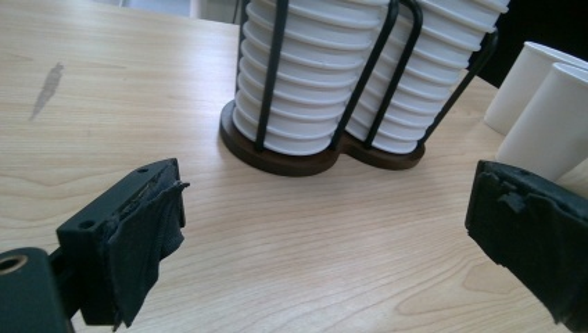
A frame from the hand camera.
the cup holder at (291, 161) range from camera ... 22.6 centimeters
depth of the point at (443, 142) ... 35.1 centimeters
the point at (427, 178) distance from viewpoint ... 28.2 centimeters
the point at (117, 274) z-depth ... 6.2 centimeters
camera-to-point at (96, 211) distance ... 6.3 centimeters
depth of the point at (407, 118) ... 25.3 centimeters
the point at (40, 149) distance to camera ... 18.9 centimeters
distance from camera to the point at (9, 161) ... 17.6 centimeters
